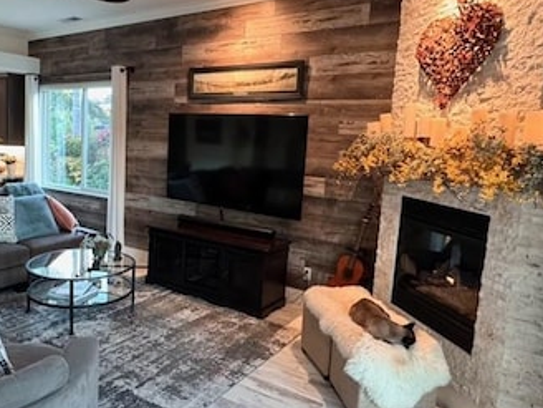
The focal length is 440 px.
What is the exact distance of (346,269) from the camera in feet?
12.8

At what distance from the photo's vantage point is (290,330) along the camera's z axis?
12.0ft

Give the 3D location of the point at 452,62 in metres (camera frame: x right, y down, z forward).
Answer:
(1.03, -0.84, 2.77)

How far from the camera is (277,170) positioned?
4.05 metres

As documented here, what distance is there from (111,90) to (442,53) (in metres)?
3.82

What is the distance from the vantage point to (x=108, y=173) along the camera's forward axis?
547 centimetres

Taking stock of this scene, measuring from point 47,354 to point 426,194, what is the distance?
241 cm

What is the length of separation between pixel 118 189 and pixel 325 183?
2518 millimetres

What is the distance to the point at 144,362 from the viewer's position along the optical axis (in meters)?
2.89

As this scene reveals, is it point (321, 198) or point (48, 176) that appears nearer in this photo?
point (321, 198)

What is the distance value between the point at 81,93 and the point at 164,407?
459 centimetres

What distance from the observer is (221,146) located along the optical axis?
14.0 feet

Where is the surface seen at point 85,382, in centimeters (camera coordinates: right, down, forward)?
(-76, 72, 170)

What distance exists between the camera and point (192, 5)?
4.50 meters

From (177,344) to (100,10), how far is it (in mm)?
3823

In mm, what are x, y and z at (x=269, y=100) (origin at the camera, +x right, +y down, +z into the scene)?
(-56, -995, 4236)

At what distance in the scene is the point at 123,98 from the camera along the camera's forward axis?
16.2 feet

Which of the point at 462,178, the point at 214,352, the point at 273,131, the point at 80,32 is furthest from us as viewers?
the point at 80,32

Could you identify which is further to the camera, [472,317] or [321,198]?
[321,198]

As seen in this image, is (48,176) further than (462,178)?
Yes

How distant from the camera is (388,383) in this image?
246cm

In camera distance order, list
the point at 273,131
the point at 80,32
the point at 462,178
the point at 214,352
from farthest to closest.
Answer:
the point at 80,32 > the point at 273,131 > the point at 214,352 > the point at 462,178

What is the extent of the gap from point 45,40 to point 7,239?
3.25m
